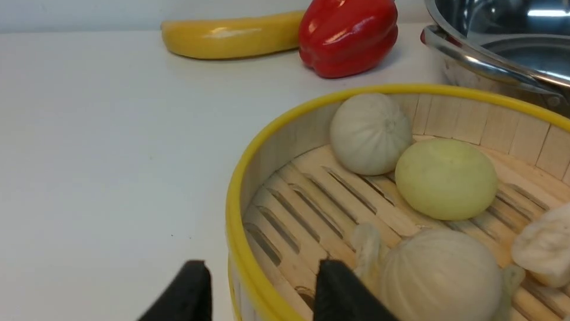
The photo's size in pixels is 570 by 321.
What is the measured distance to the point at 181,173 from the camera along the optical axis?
37.2 centimetres

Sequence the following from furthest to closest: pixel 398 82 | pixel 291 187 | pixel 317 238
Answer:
pixel 398 82 → pixel 291 187 → pixel 317 238

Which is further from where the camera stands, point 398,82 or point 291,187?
point 398,82

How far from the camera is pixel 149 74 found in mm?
480

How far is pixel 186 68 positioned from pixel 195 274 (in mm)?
407

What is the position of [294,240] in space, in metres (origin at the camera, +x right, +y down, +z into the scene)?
(0.005, 0.046, 0.307)

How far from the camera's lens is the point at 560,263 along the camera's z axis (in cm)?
26.4

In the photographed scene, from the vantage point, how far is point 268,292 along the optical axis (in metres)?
0.217

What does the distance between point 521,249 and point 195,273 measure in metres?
0.222

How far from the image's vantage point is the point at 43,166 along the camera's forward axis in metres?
0.373

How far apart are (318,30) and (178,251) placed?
238 mm

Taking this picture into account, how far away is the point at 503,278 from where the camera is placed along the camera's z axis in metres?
0.271

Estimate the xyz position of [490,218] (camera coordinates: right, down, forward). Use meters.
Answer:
(0.120, 0.034, 0.322)

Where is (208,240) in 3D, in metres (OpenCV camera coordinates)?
(-0.047, 0.049, 0.323)

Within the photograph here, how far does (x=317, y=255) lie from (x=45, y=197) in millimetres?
188

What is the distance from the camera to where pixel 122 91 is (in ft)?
1.493

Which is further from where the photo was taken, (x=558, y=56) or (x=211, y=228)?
(x=558, y=56)

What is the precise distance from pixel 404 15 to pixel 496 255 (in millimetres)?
347

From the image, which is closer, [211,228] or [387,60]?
[211,228]

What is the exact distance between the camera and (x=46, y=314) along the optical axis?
277 millimetres

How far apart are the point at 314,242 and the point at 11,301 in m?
0.170

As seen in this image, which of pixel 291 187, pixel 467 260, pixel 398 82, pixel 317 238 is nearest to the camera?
pixel 467 260

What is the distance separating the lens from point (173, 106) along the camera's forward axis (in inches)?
17.33
